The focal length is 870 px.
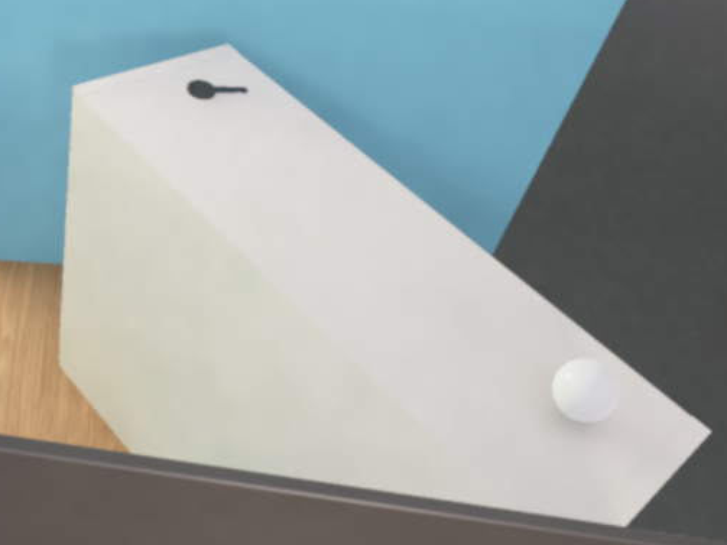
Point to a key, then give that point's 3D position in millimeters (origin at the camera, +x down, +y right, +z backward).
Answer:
(210, 90), at (-156, -132, -731)

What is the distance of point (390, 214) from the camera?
683 millimetres

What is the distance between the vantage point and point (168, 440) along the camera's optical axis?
2.629 feet

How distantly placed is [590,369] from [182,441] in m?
0.389

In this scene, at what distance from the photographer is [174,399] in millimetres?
763

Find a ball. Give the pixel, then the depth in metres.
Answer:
(586,391), 0.556 metres

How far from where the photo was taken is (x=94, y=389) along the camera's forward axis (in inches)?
34.63

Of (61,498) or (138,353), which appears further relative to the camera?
(138,353)

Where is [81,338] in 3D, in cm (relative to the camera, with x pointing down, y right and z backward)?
(6.8, -28.5, -85.5)

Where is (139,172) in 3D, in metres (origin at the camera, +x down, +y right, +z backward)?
(-0.078, -0.175, -0.661)

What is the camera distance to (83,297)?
817 mm

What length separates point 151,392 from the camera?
31.09 inches

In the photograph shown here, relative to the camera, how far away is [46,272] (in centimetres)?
101.1

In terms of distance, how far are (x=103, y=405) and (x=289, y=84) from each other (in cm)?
38.7

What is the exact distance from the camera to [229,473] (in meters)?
0.356

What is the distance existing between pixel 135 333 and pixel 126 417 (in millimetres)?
124

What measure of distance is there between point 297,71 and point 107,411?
40.3 cm
